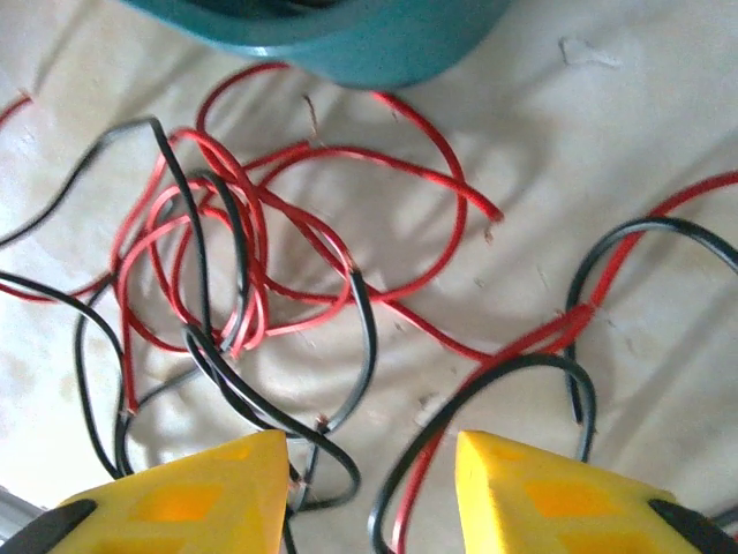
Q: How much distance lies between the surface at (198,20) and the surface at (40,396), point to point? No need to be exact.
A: That's roughly 20 cm.
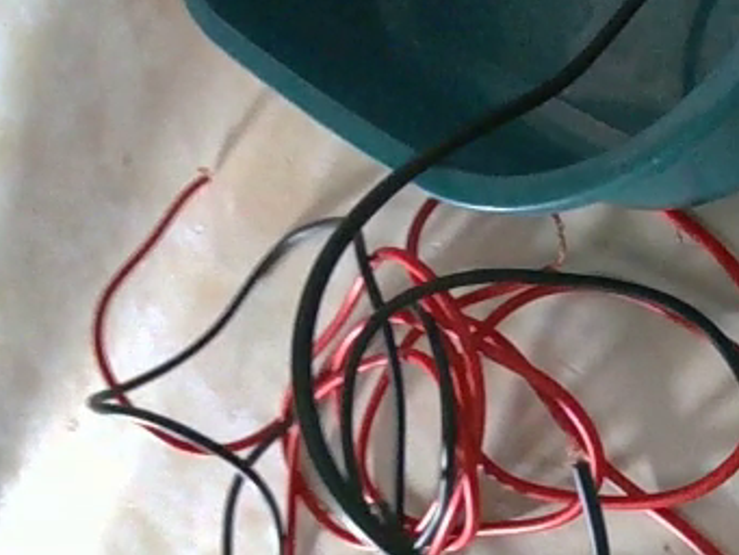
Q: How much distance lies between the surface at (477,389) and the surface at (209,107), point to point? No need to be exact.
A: That's roughly 17 cm.
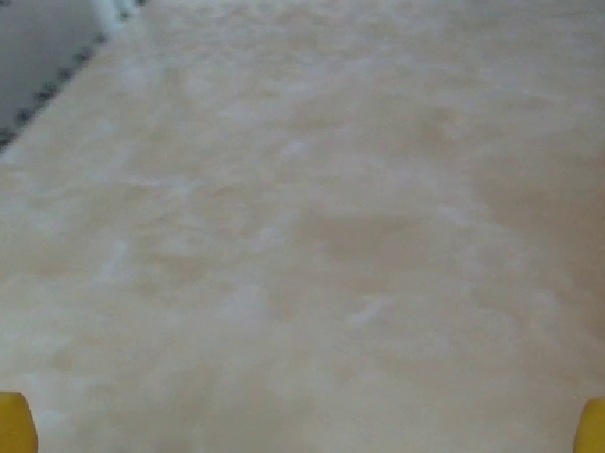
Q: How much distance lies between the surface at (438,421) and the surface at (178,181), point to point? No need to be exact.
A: That's roughly 17 cm.
